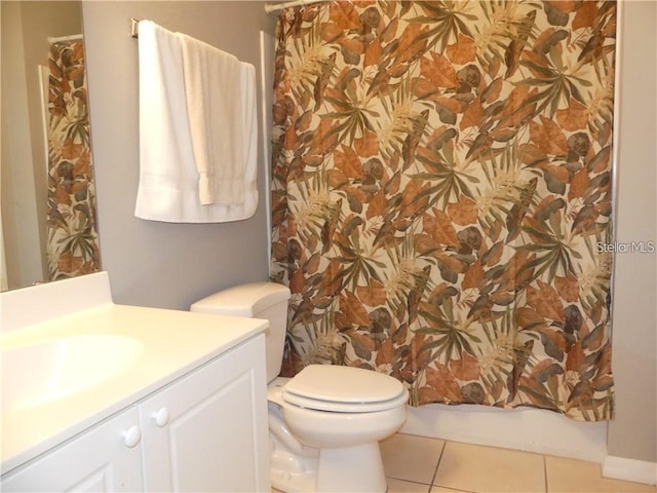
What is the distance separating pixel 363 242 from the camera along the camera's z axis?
2189 millimetres

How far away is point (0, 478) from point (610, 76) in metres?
2.10

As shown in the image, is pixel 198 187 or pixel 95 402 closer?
pixel 95 402

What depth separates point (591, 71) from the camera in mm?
1843

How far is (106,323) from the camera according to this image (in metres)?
1.24

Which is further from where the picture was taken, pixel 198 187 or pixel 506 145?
pixel 506 145

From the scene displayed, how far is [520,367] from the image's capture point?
81.1 inches

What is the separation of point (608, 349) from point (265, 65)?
189 cm

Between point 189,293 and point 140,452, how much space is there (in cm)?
99

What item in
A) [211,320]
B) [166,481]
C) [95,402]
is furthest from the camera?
[211,320]

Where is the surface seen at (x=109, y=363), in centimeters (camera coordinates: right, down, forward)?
(-48, 25, 107)

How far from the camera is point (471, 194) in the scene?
2020mm

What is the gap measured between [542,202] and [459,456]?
1138 millimetres

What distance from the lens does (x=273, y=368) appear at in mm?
1996

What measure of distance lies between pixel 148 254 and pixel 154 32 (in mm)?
690

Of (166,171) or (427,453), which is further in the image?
(427,453)

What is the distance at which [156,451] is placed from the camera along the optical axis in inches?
35.2

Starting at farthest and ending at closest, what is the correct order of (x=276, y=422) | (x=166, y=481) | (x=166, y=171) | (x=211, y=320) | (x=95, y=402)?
(x=276, y=422) → (x=166, y=171) → (x=211, y=320) → (x=166, y=481) → (x=95, y=402)

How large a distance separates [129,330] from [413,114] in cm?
144

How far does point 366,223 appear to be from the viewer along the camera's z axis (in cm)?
218

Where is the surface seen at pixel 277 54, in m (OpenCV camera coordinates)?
(-0.23, -0.88, 2.27)

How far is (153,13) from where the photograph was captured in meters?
1.60

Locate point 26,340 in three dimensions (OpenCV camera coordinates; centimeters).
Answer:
(-67, 21, 109)
